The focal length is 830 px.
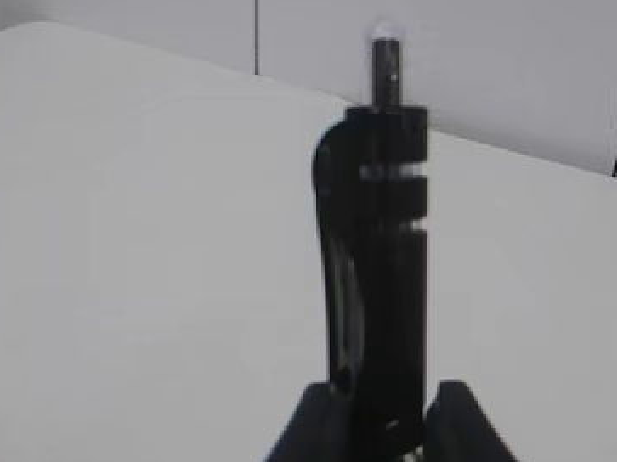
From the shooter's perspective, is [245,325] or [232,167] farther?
[232,167]

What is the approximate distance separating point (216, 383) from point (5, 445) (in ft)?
0.375

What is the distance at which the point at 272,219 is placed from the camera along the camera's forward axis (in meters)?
0.663

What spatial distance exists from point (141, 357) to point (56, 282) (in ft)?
0.331

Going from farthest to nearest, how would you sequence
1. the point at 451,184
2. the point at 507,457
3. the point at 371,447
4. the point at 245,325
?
the point at 451,184 → the point at 245,325 → the point at 371,447 → the point at 507,457

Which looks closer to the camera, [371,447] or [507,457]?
[507,457]

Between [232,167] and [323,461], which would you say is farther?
[232,167]

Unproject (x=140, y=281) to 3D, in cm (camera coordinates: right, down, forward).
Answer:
(-11.4, 3.4, 58.5)

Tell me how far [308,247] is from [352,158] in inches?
20.61

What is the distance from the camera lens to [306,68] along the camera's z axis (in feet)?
2.909

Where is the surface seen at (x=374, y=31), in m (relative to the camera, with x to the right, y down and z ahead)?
(0.066, -0.199, 0.827)

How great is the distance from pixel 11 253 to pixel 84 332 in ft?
0.357

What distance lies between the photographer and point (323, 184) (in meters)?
0.113

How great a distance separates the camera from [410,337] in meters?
0.111

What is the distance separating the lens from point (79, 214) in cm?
65.6

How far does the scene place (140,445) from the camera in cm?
45.6

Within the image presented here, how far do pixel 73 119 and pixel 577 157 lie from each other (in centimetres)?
47.6

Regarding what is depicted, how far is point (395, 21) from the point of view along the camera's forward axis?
811 millimetres

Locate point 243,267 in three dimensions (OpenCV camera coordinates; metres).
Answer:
(-0.046, 0.026, 0.604)

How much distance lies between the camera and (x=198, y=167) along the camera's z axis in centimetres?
73.3

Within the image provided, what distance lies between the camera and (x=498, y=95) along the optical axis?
0.795m

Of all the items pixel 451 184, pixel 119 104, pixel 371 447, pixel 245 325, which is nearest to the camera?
pixel 371 447

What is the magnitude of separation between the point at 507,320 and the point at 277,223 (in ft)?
0.651
